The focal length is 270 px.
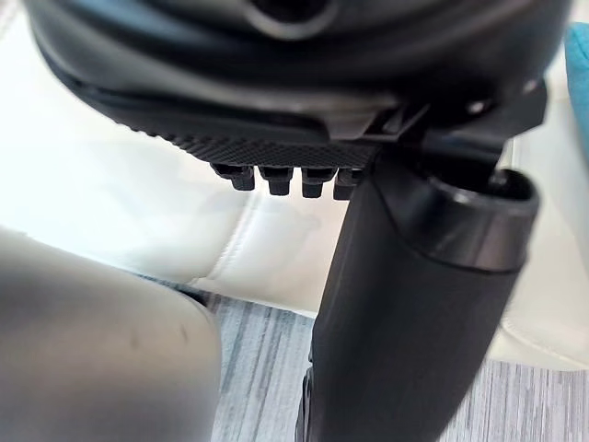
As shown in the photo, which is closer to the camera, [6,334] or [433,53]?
[433,53]

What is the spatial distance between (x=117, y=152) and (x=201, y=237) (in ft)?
0.257

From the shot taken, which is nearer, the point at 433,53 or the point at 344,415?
the point at 433,53

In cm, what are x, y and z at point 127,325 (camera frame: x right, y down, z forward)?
(-5.5, 2.7, 8.4)

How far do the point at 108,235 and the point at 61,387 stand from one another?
0.142 m

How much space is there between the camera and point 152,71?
0.044 metres

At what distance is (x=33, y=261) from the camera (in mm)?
76

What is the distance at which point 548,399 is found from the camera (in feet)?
2.230

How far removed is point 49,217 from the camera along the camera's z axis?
18.6cm

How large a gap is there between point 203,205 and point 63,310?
122mm

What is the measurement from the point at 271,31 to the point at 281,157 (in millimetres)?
30

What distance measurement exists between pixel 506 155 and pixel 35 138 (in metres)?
0.529

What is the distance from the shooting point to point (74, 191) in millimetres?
180

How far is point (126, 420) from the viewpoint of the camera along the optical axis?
10.3 cm

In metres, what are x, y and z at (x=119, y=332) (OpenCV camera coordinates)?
(-0.056, 0.029, 0.081)

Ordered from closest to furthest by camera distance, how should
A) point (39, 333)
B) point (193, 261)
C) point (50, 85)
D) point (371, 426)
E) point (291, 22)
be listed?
1. point (291, 22)
2. point (371, 426)
3. point (39, 333)
4. point (50, 85)
5. point (193, 261)

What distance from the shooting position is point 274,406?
0.600 metres

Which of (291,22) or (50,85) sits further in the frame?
(50,85)

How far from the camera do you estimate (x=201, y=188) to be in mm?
203

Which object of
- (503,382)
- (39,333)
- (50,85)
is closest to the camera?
(39,333)

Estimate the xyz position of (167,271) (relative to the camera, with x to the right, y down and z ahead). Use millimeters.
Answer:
(-119, 29, 234)

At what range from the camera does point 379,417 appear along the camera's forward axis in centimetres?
6.1

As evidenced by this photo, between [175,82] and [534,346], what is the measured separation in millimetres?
497
